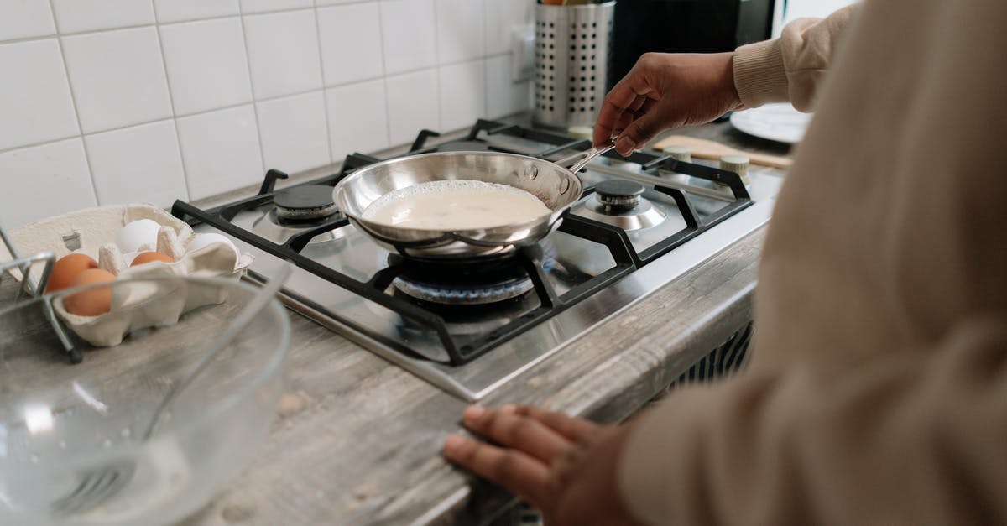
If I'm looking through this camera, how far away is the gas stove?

About 103.6cm.

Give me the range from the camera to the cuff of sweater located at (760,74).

About 120.0cm.

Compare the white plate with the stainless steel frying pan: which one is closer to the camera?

The stainless steel frying pan.

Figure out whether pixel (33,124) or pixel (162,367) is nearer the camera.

Pixel (162,367).

